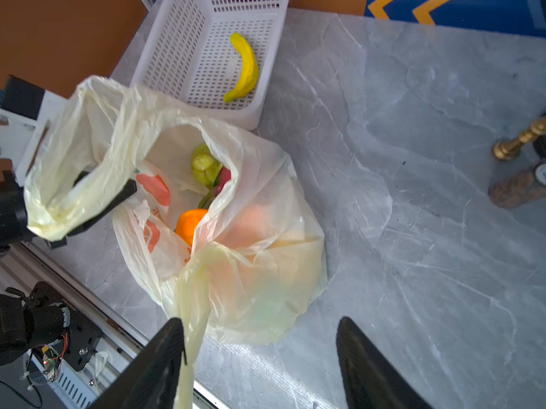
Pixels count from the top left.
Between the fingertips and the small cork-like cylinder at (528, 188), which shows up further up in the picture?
the small cork-like cylinder at (528, 188)
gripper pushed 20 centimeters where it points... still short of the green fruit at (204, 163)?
yep
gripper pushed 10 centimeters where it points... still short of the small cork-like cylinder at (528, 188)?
yep
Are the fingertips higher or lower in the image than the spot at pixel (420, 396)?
higher
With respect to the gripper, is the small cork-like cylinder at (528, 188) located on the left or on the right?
right
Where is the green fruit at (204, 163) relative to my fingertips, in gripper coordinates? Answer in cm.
left 9.6, down 3.2 and forward 30.3
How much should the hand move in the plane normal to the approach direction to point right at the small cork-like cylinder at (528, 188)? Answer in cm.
right 32.5 and down 2.6
